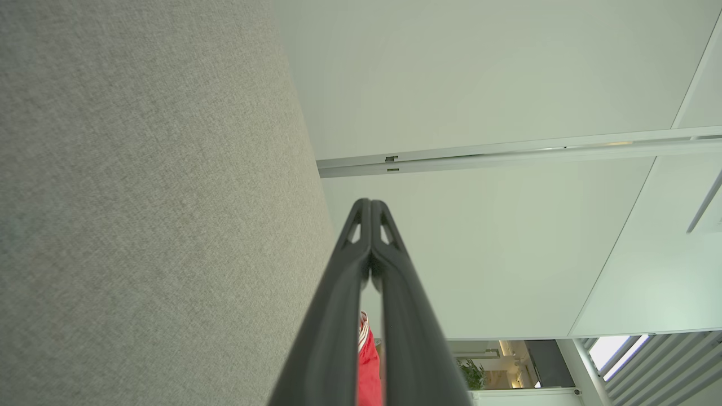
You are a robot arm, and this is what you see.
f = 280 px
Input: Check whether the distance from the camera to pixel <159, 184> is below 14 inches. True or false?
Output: True
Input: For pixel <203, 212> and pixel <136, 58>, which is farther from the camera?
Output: Pixel <203, 212>
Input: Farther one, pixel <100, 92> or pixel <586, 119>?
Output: Pixel <586, 119>
